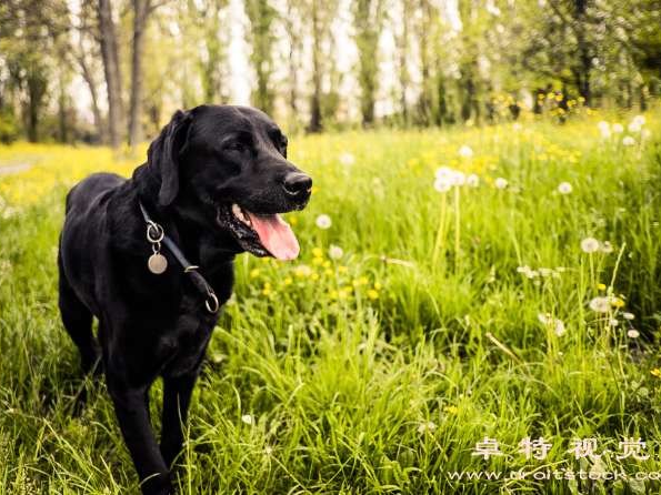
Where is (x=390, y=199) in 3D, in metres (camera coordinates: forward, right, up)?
(3.34, 0.50, 0.41)

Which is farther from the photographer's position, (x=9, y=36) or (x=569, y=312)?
(x=9, y=36)

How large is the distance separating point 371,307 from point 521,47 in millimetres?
3679

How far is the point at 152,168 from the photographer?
5.31 ft

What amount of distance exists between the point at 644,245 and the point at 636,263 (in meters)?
0.13

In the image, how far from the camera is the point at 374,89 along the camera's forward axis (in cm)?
1612

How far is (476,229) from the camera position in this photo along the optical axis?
2.82 m

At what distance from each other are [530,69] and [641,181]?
225 centimetres

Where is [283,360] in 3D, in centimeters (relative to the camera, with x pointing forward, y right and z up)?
(209, -25, -60)

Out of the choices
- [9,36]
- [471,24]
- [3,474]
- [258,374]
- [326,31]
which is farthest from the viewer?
[326,31]

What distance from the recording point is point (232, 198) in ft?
5.37

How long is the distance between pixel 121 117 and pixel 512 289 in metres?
12.9

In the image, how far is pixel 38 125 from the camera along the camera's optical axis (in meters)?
31.6

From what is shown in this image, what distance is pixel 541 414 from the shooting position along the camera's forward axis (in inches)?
67.7

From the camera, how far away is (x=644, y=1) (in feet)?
10.4

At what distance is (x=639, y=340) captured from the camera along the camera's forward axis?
2166mm

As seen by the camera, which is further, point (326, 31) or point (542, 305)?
point (326, 31)

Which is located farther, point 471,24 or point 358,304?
point 471,24

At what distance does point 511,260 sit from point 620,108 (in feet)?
7.15

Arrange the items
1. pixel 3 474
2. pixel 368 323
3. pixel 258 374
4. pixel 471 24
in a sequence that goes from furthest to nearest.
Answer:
pixel 471 24 → pixel 368 323 → pixel 258 374 → pixel 3 474

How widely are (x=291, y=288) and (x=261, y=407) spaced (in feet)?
2.85

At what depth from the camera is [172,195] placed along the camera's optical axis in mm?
1527

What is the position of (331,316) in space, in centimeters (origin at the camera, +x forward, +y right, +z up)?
(248, 0, -44)
